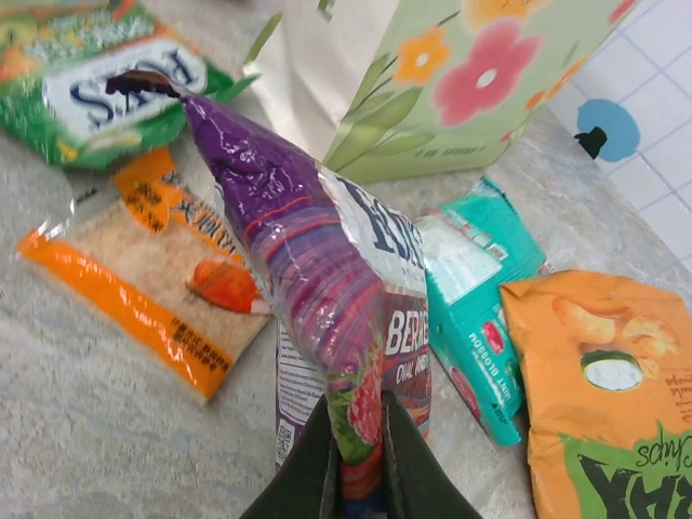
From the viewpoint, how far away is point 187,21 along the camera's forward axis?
0.969ft

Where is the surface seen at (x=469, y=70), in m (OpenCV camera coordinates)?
(0.065, -0.103, 0.228)

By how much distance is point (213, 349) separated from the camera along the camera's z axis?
0.554 ft

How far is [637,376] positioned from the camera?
236 millimetres

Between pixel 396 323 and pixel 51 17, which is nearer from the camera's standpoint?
pixel 396 323

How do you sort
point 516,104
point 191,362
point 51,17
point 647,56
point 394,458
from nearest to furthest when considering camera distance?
point 394,458 < point 191,362 < point 51,17 < point 516,104 < point 647,56

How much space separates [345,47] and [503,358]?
0.185 meters

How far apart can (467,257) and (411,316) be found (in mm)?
157

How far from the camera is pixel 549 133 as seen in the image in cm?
51.5

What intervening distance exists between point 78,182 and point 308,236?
174 mm

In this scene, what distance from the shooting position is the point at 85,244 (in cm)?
16.7

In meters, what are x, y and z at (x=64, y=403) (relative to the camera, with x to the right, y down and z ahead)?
(-0.102, 0.051, 0.150)

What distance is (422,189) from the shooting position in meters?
0.323

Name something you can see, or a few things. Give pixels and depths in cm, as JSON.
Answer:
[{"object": "purple berry packet", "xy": [314, 249], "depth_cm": 7.3}]

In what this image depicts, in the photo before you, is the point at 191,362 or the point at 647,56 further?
the point at 647,56

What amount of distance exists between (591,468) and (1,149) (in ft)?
1.077

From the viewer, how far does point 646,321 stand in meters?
0.265

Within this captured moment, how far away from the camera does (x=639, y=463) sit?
222 mm
